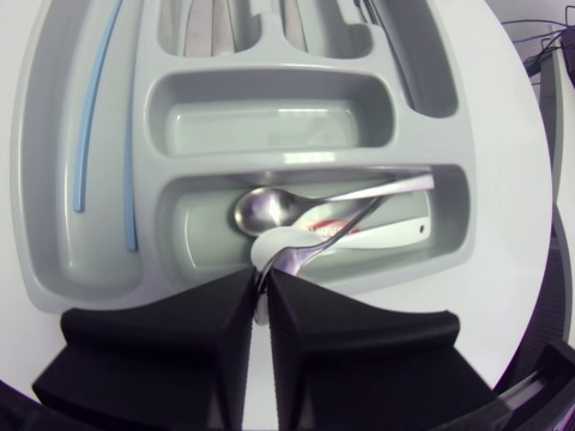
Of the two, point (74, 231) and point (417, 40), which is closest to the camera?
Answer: point (74, 231)
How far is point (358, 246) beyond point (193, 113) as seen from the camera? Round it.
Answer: 2 cm
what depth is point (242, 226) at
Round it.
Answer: 15 cm
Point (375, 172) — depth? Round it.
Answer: 15 cm
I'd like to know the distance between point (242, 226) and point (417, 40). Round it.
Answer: 19 cm
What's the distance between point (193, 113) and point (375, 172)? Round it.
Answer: 11 cm
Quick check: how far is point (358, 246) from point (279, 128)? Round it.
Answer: 9 cm
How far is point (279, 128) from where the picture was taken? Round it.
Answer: 15 cm
